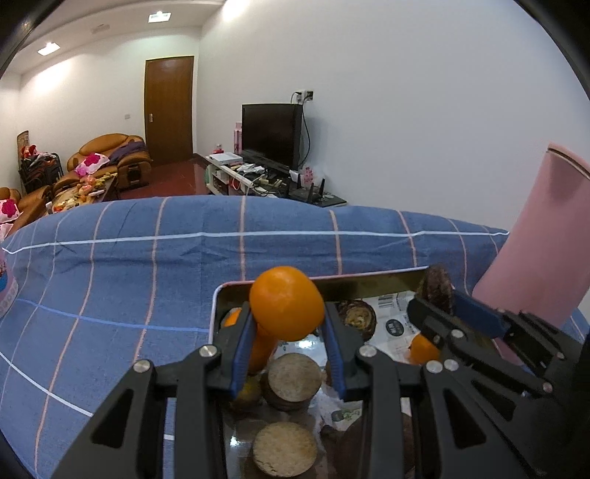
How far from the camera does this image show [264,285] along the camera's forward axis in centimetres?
10.5

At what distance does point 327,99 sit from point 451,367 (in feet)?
4.858

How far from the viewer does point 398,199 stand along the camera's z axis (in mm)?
1011

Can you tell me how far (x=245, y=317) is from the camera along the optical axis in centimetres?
10.1

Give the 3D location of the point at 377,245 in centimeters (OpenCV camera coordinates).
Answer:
(9.0, -0.7, 21.6)

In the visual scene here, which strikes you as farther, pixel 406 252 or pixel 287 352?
pixel 406 252

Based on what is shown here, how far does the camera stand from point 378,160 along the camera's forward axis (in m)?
1.033

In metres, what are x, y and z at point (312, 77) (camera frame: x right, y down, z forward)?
(0.159, -1.156, 1.159)

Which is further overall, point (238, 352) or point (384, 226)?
point (384, 226)

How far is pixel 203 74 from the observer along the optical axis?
8.761 ft

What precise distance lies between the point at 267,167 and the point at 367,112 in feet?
2.718

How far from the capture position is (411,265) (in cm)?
21.7

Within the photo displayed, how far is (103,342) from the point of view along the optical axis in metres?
0.137

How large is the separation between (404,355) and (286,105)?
1.502 metres

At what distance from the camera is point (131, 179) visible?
7.831 ft

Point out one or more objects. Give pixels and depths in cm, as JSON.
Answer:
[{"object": "blue checked cloth", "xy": [148, 265], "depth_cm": 18.9}, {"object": "metal tray", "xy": [369, 286], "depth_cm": 18.7}]

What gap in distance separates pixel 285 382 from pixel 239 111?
2567 millimetres

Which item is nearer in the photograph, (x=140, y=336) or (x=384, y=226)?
(x=140, y=336)
